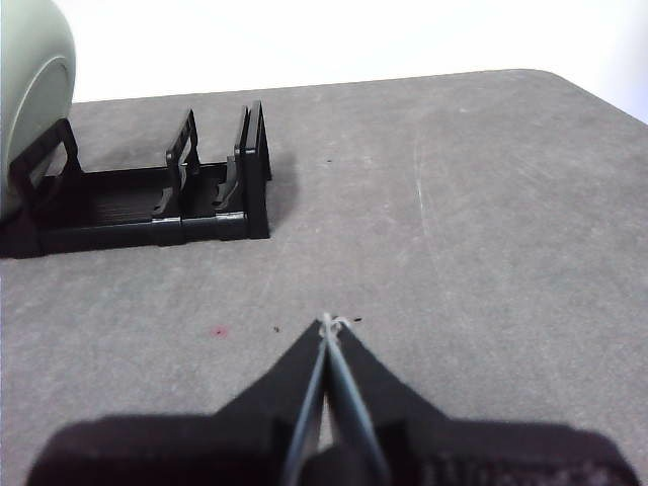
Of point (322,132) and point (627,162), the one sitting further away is point (322,132).
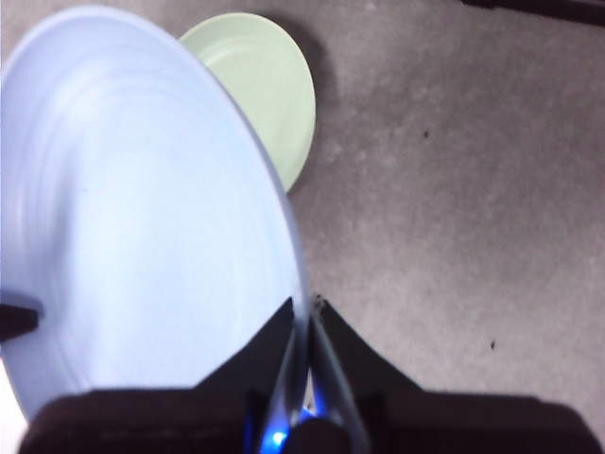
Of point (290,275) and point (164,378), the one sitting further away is point (164,378).
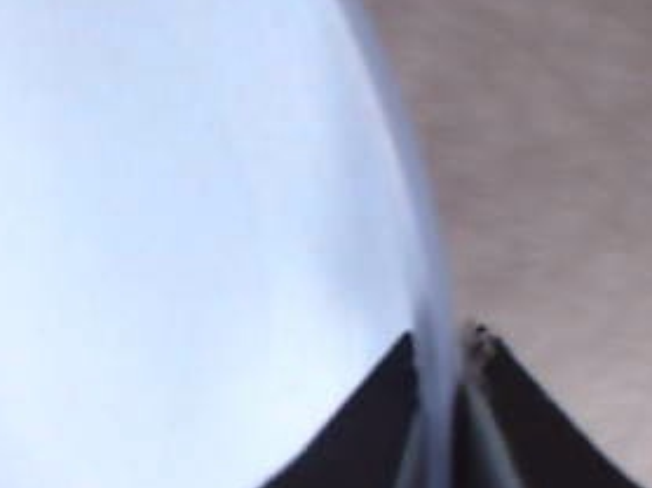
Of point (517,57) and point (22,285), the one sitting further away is point (517,57).
